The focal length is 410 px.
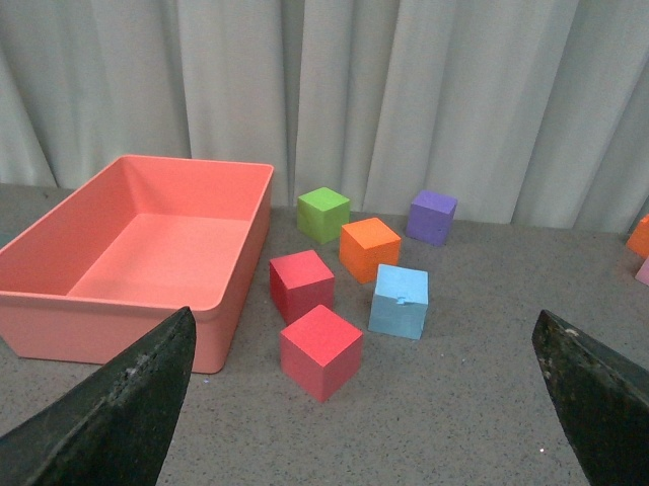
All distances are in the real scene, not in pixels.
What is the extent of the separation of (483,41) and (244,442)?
1.935ft

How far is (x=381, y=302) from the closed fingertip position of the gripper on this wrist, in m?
0.362

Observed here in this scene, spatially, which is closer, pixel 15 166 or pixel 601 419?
pixel 601 419

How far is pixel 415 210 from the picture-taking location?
0.639 metres

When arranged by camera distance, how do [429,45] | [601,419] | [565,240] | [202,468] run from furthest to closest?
[565,240]
[429,45]
[202,468]
[601,419]

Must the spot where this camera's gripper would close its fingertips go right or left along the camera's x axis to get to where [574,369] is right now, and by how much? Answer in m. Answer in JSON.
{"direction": "right", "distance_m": 0.042}

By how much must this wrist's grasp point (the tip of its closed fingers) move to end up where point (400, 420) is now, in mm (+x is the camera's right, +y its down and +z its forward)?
(62, 146, 284)

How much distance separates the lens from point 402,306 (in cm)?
45.4

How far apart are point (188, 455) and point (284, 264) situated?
0.734 ft

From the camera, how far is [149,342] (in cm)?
8.2

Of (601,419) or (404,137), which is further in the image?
(404,137)

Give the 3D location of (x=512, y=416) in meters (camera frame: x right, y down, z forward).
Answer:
(0.186, 0.165, 0.395)

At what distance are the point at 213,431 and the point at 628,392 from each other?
36.1cm

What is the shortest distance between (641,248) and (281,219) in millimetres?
602

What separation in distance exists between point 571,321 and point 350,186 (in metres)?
0.399

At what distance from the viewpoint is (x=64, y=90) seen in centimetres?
67.1

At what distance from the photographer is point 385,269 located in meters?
0.491

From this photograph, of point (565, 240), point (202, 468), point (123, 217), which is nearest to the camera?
point (202, 468)

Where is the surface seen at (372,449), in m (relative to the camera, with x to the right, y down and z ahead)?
(0.043, 0.179, 0.360)

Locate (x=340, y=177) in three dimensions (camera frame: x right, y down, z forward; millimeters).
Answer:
(28, -125, 710)

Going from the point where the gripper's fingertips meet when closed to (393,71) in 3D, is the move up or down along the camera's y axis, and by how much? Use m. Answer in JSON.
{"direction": "up", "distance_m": 0.276}

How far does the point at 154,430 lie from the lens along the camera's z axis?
81 millimetres

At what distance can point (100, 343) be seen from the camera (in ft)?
1.294

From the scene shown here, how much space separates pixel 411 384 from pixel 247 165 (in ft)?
1.301

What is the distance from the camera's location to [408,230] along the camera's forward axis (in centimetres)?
66.6

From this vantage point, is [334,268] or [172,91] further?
[172,91]

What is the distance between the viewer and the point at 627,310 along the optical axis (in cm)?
54.1
